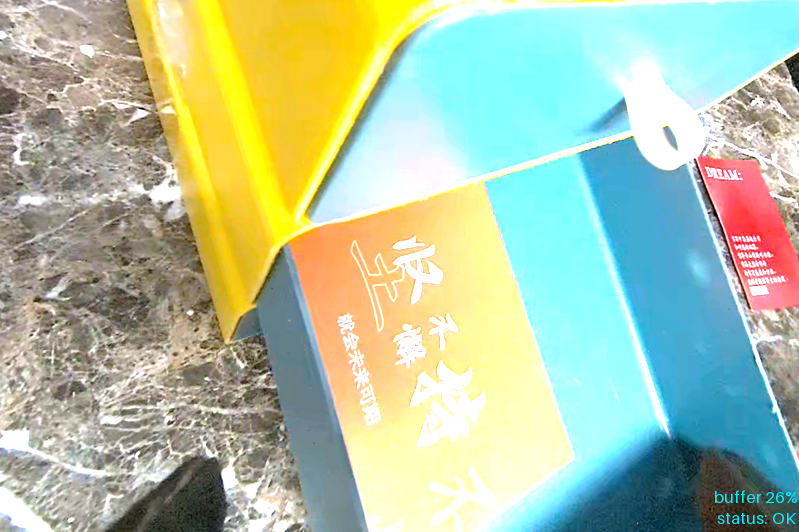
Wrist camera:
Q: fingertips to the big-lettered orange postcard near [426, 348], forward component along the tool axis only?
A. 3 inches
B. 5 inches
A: A. 3 inches
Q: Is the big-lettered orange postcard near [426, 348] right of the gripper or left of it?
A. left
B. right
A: A. left
